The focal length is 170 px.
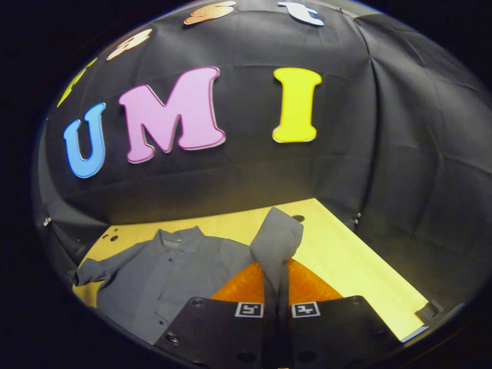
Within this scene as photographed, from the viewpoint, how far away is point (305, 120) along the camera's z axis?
0.49m

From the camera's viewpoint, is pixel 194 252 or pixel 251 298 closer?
pixel 251 298

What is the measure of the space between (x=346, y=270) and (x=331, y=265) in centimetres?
4.2

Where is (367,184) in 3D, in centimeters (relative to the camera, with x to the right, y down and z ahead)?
(58.0, -0.2, 63.3)

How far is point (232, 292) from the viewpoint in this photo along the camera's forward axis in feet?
0.27

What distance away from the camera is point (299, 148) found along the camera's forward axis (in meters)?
0.55

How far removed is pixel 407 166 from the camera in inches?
14.74

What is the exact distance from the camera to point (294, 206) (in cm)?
64.6

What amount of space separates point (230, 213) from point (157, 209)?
316mm

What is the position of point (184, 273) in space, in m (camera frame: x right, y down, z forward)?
(-0.176, 0.262, 0.357)

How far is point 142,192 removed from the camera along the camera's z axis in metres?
0.55

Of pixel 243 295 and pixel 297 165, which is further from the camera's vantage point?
pixel 297 165

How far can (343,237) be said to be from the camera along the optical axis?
0.40 metres

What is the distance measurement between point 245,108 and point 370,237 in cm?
81.2

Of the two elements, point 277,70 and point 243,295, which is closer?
point 243,295

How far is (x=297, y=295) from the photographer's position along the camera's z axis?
72mm

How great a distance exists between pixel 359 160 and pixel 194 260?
30.10 inches
